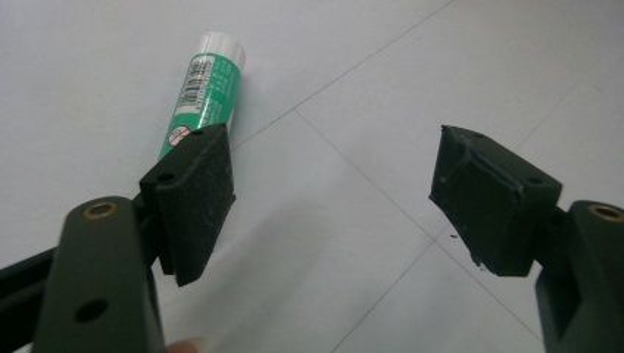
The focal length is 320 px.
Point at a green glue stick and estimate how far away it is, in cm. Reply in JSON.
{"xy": [206, 99], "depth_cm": 13.5}
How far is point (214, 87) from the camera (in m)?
0.14
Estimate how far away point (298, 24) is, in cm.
19.4
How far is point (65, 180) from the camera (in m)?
0.14
